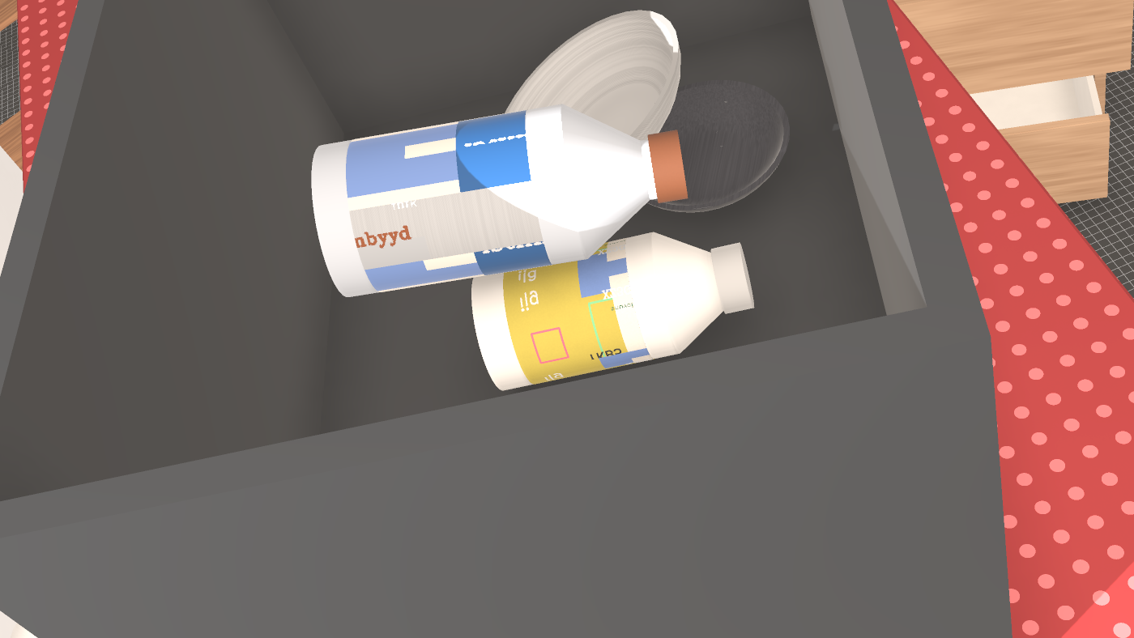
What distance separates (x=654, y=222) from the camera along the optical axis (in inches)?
26.81

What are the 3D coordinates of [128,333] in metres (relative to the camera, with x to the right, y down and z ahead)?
(-0.162, 0.005, 0.502)

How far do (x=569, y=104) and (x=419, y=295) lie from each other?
0.131 metres

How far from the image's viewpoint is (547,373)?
61.1 centimetres

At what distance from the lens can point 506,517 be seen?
1.270 ft

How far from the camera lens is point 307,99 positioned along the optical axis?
2.439 ft

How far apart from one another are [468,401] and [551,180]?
136 mm

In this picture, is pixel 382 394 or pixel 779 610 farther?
pixel 382 394

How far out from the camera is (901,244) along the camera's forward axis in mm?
392

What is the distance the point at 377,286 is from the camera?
1.931 ft

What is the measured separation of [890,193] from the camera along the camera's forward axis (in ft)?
1.276

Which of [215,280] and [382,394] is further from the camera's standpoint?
[382,394]

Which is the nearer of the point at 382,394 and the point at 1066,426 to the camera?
the point at 1066,426

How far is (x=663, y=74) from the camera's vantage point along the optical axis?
68.7cm

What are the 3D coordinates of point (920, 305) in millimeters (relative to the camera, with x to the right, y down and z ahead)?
(95, -4, 365)

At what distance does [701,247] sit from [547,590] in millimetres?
277

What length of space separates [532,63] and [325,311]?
183 millimetres
